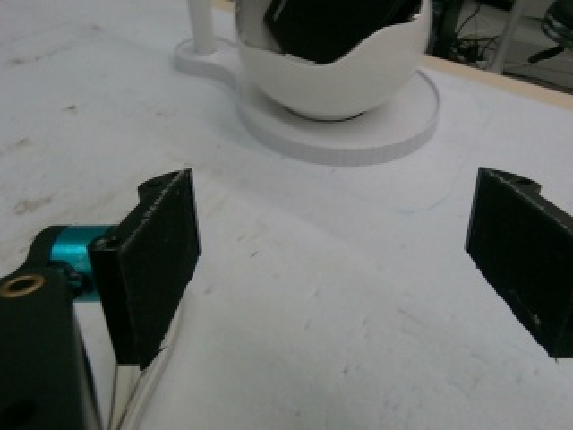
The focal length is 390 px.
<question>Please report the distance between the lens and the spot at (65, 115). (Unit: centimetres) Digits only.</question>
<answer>32.1</answer>
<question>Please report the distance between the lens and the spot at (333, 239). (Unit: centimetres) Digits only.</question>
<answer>22.5</answer>
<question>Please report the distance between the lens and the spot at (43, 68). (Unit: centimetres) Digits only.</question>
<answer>37.9</answer>
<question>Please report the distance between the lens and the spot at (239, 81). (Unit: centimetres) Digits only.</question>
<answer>33.2</answer>
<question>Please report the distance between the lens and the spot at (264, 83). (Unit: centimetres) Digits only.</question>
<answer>26.2</answer>
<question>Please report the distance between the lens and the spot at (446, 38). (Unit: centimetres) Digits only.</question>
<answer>161.1</answer>
